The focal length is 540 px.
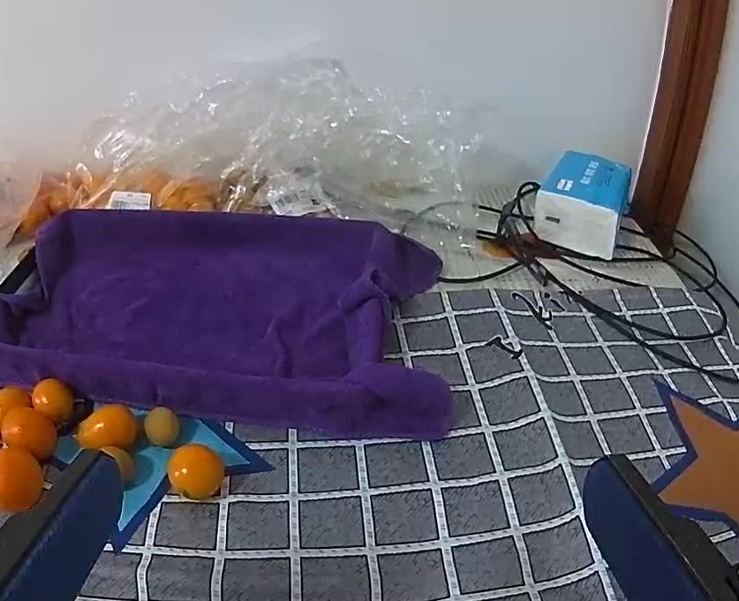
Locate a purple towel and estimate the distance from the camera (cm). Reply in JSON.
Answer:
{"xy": [202, 308], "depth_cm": 43.3}

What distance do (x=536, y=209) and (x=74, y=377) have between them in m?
0.447

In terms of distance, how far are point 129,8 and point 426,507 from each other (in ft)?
1.879

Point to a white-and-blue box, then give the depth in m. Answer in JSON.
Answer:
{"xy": [582, 204], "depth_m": 0.500}

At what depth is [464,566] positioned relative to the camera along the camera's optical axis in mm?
273

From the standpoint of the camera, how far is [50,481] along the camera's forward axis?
0.965 ft

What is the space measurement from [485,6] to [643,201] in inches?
12.73

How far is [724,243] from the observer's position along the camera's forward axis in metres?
0.540

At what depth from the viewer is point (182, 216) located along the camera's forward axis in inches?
19.33

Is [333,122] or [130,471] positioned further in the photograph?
[333,122]

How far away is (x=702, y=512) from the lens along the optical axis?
0.288m

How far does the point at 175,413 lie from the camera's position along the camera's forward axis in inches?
13.72

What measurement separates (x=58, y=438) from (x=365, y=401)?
0.690 ft

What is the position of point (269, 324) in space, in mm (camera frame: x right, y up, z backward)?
(-77, -19, -419)

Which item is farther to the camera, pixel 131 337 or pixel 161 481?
pixel 131 337

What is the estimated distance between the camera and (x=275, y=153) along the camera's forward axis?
546mm

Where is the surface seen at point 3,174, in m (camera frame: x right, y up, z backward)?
(-0.408, 0.141, -0.498)

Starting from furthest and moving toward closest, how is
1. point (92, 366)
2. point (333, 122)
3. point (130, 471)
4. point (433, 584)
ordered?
1. point (333, 122)
2. point (92, 366)
3. point (130, 471)
4. point (433, 584)

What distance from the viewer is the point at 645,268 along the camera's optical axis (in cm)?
52.1
